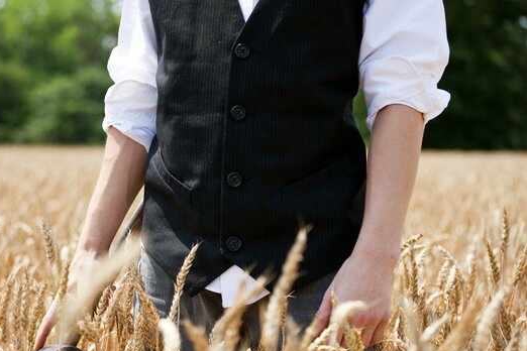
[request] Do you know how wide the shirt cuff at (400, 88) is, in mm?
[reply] Approximately 136 mm
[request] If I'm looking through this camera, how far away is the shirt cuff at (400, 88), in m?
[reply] Approximately 1.641 m
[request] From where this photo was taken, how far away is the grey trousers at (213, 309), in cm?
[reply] Approximately 178.1 cm
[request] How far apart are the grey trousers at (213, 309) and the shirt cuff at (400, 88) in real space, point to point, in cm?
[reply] Approximately 45.8 cm
